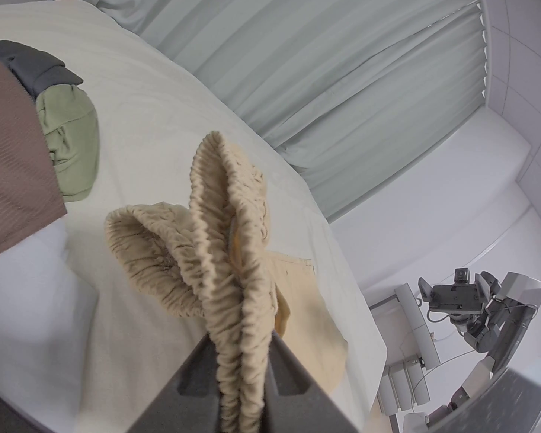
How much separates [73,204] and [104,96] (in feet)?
0.741

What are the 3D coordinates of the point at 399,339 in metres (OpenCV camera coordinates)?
(1.704, 1.511, 1.996)

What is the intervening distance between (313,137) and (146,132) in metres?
1.316

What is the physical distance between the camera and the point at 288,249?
1.545 ft

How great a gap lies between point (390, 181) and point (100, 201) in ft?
7.952

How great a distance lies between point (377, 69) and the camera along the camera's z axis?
101.9 cm

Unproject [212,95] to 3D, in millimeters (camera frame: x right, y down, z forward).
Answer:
(-285, -644, 895)

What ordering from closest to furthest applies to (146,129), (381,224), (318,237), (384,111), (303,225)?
(146,129) → (303,225) → (318,237) → (384,111) → (381,224)

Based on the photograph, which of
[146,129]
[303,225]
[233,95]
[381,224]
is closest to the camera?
[146,129]

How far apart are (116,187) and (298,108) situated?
50.73 inches

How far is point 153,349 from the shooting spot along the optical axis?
0.390 ft

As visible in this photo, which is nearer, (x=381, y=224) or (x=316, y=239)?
(x=316, y=239)

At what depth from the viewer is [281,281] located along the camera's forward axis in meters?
0.335

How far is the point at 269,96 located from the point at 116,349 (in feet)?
4.297

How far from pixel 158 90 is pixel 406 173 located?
7.795ft

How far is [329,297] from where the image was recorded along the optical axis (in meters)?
0.514

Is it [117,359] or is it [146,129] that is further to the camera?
[146,129]

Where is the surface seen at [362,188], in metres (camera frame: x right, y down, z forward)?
(0.977, -0.301, 1.989)

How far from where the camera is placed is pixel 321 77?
1.073 metres

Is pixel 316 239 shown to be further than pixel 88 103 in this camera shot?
Yes

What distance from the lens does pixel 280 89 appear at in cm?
107.3

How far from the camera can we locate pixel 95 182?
14.9 centimetres

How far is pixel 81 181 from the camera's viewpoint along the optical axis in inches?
4.90
